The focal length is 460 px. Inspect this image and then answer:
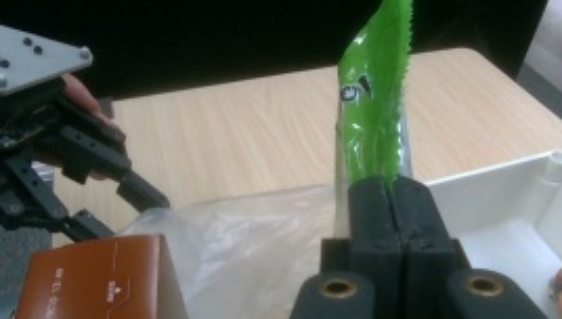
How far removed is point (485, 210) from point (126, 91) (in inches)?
40.93

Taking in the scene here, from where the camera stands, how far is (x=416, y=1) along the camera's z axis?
141.6 cm

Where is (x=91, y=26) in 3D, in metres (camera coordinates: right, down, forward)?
(-0.417, -0.296, 1.098)

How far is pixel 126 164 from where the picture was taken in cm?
33.0

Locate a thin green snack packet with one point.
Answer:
(374,105)

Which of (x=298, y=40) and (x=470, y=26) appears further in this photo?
(x=470, y=26)

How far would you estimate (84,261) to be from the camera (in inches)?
7.11

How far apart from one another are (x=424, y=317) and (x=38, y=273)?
15.3cm

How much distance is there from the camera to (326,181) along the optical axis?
484 mm

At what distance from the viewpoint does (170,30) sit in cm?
116.8

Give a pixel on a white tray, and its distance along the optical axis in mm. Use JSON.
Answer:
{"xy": [519, 208], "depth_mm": 414}

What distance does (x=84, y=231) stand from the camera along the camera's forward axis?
293 mm

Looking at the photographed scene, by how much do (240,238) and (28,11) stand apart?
96.6 centimetres

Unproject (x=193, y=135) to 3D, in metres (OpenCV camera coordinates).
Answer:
(-0.098, -0.027, 0.549)

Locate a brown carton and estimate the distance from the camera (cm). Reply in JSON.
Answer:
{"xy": [93, 317], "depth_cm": 16.3}

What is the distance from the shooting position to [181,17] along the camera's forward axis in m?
1.16

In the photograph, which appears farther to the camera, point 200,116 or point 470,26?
point 470,26

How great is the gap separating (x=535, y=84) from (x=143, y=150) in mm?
1799

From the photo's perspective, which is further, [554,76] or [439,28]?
[554,76]

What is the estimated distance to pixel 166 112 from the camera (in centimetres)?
58.4
